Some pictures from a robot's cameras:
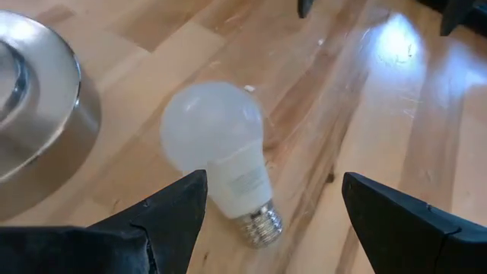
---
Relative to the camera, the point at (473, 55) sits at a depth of 281 millimetres.
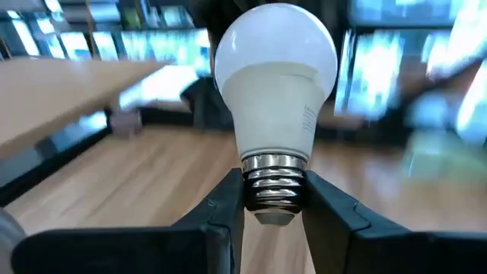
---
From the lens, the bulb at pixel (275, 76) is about 100 millimetres away.
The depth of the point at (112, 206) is 360 millimetres.
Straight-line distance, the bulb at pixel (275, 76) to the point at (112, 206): 355 millimetres.
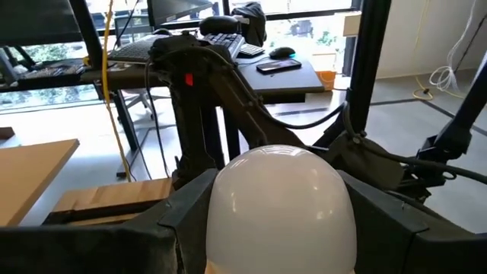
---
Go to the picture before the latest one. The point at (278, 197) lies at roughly 88 millimetres from the camera.
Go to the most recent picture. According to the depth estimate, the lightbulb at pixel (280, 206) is 78 millimetres from the camera.
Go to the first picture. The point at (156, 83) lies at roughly 181 millimetres from the camera.
